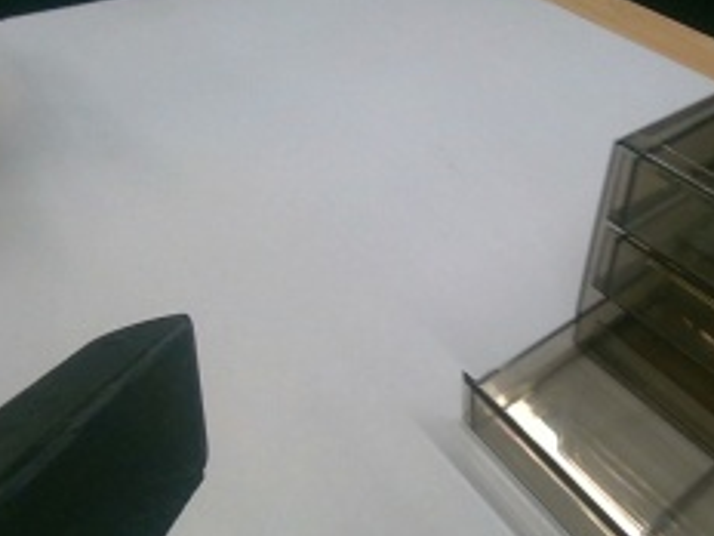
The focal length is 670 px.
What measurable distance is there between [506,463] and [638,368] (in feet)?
0.24

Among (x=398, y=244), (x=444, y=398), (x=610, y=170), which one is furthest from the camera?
(x=398, y=244)

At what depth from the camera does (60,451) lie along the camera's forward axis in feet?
0.21

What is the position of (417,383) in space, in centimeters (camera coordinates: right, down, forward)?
(2.5, 4.8, 27.4)

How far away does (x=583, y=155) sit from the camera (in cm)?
38.7

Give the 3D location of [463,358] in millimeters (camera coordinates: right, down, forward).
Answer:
(46, 39, 281)

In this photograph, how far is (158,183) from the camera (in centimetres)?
39.2

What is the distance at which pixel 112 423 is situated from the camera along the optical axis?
0.07 meters

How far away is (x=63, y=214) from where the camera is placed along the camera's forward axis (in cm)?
37.6

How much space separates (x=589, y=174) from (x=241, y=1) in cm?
35.2

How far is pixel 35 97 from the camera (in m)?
0.47

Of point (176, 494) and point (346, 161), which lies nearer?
point (176, 494)

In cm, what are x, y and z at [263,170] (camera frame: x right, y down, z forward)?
(-5.2, -5.5, 39.7)

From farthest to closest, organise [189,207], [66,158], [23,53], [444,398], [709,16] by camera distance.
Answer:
[709,16] > [23,53] > [66,158] > [189,207] > [444,398]

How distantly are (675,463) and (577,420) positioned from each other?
3.9 centimetres

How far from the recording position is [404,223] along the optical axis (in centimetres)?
35.2

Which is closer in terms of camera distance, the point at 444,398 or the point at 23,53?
the point at 444,398

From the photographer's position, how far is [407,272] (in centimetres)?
32.4

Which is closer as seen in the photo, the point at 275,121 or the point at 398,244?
the point at 398,244

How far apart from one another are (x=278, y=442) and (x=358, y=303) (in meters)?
0.08

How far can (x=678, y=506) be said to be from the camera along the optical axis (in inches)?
8.67

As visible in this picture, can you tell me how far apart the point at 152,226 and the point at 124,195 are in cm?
3.5

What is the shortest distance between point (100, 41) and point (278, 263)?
30.1cm
